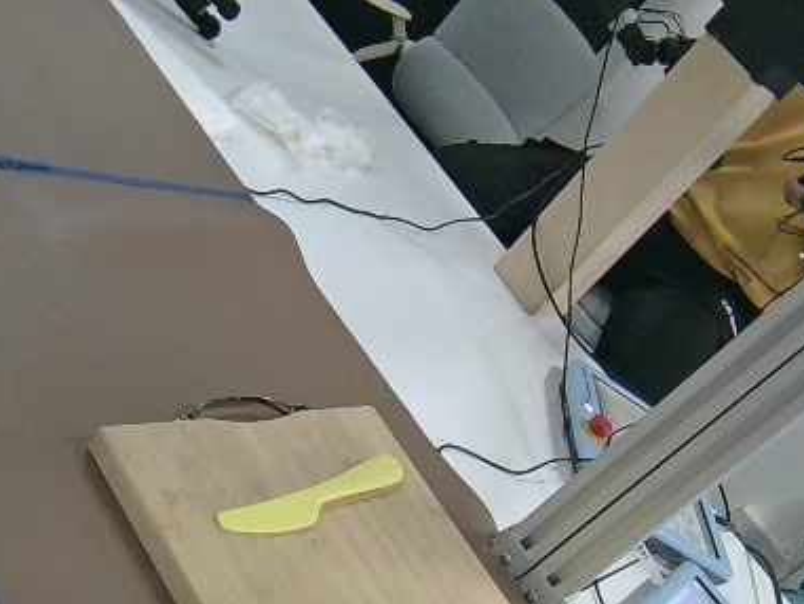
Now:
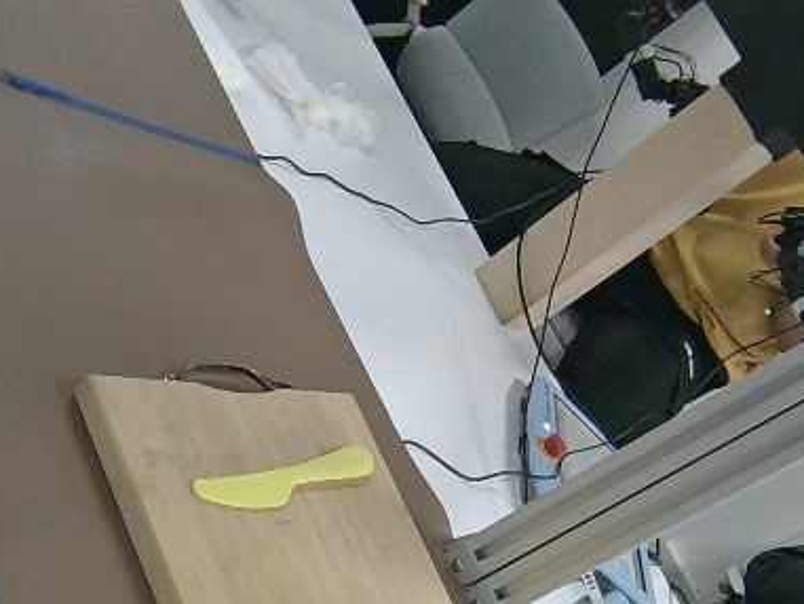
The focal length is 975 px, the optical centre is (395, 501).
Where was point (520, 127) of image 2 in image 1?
[523, 120]
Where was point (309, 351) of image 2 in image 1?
[327, 371]
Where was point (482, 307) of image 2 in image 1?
[506, 301]
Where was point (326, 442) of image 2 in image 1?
[350, 456]
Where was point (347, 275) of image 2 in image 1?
[361, 293]
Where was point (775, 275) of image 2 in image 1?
[802, 217]
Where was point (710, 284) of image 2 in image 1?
[737, 237]
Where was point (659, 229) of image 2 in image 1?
[671, 189]
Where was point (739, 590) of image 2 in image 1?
out of view
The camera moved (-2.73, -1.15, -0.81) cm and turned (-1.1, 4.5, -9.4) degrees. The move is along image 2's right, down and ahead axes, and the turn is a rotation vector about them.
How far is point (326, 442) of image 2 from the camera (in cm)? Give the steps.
Same point in image 1: (350, 456)
Lens distortion: small
Without the rotation = (350, 456) rotated by (1.1, -4.5, 9.4) degrees = (283, 424)
Parallax in x = 283 - 326 = -43 px
Pixels from centre = 283 - 395 = -112 px
Depth = (focal length * move right - pixels from centre * move ahead) / parallax = (975 * (-2.73) - (-112) * (-0.81)) / (-43) = (-2661.75 - 90.72) / (-43) = -2752.47 / (-43) = 64.0 cm
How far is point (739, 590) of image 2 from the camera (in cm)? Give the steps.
Same point in image 1: out of view, so can't triangulate
Depth by eye: about 204.0 cm
